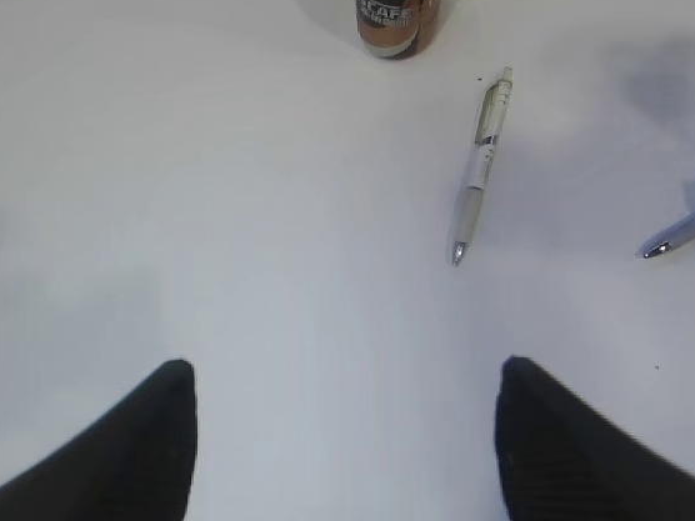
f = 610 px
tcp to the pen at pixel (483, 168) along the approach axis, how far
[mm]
303 mm.
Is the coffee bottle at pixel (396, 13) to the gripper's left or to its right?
I'd say right.
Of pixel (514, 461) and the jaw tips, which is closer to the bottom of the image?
Pixel (514, 461) is nearer the bottom of the image than the jaw tips.
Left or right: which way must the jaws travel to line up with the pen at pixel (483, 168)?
Pretty sure it's right.
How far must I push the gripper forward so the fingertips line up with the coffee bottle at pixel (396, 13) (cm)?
Close to 31.5 cm.
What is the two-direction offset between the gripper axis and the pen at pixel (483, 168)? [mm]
The gripper should go 96 mm right and 30 mm down.
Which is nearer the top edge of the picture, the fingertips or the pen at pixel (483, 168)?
The pen at pixel (483, 168) is nearer the top of the picture than the fingertips.
